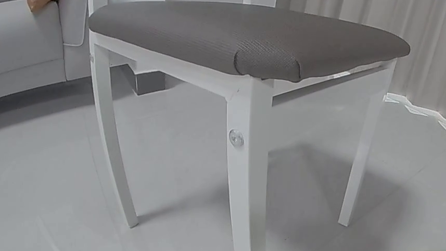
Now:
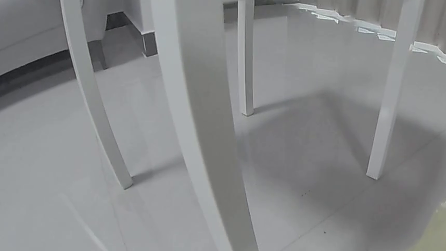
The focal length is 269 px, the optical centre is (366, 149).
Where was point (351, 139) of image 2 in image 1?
[325, 190]
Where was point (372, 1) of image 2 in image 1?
hidden
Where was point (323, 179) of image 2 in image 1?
[303, 226]
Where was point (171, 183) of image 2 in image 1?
[172, 224]
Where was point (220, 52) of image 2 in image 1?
[261, 175]
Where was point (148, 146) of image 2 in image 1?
[148, 189]
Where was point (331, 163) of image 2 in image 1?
[309, 211]
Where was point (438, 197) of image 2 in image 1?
[397, 240]
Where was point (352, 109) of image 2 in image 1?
[327, 161]
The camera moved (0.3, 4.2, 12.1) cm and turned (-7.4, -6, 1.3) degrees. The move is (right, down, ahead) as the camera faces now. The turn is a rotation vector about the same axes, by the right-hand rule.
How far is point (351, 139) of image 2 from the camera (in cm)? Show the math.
In image 1: (325, 190)
Lens distortion: small
Corrected for the turn = (325, 190) rotated by (7.4, 6, -1.3) degrees = (354, 155)
Parallax in y = 155 - 139 = 16 px
Pixels from centre = 155 - 149 = 6 px
Depth = (focal length * move down - pixels from centre * move ahead) / parallax = (269 * 4.2 - 6 * 12.1) / 16 = (1129.8 - 72.6) / 16 = 1057.2 / 16 = 66.1 cm
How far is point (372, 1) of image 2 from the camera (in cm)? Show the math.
In image 1: hidden, so can't triangulate
Depth by eye: about 156.9 cm
